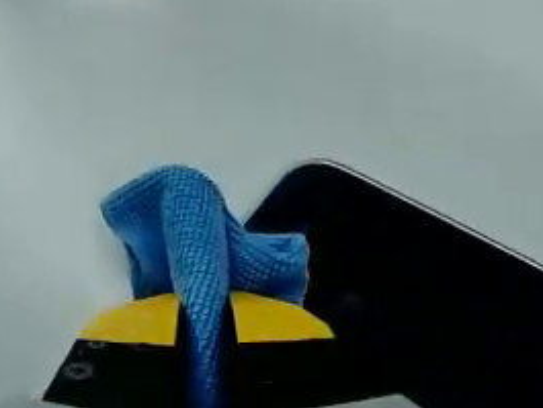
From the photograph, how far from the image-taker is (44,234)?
0.507 ft

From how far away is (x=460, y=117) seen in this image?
0.20 m

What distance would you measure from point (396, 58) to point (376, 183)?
0.09 m

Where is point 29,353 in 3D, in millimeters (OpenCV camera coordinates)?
(-78, 56, 127)

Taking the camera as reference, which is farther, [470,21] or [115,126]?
[470,21]

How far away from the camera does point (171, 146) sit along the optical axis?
7.25 inches

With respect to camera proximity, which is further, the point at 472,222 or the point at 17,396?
the point at 472,222

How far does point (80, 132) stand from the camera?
0.19 metres

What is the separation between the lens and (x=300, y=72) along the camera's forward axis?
0.22 meters

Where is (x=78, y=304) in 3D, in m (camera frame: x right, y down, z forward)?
(-0.065, 0.038, 0.140)

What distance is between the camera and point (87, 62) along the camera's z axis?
21.8 cm

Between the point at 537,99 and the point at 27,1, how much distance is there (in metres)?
0.36

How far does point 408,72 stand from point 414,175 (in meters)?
0.07

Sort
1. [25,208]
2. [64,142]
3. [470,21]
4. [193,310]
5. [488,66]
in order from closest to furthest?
[193,310] → [25,208] → [64,142] → [488,66] → [470,21]

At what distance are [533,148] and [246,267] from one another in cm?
15.8

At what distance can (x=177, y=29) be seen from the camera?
0.780 ft

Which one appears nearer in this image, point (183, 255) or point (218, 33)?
point (183, 255)

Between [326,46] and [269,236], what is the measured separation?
14.3cm

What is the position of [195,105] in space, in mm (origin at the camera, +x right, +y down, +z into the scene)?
(-36, -47, 199)

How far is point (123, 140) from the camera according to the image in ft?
0.61

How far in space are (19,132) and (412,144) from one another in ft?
0.62

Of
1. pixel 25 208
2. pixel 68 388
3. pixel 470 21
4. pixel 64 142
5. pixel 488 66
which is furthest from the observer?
pixel 470 21

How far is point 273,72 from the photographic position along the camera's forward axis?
0.22 m
